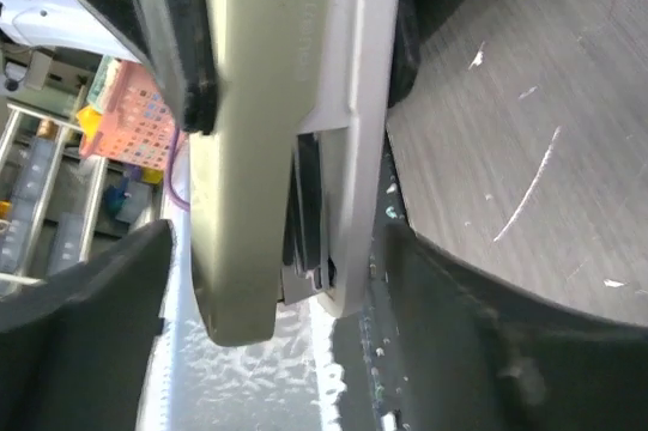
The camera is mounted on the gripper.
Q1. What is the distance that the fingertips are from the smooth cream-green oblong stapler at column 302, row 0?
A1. roughly 8.0cm

